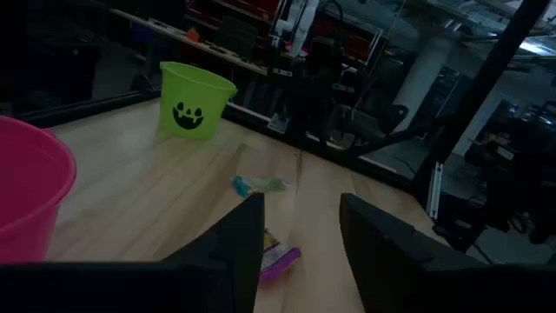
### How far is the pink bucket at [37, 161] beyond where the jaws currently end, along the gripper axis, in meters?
0.090 meters.

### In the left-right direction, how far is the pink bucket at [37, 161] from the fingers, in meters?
Looks like 0.184 meters left.

